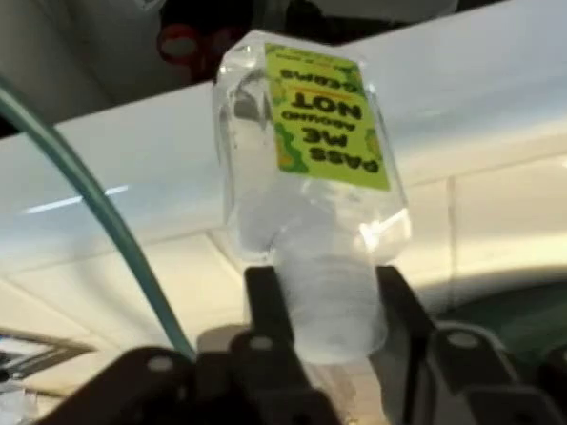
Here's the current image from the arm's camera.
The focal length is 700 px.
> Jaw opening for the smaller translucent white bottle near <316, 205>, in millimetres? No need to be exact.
45 mm
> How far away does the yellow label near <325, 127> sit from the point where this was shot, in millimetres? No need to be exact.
186 mm
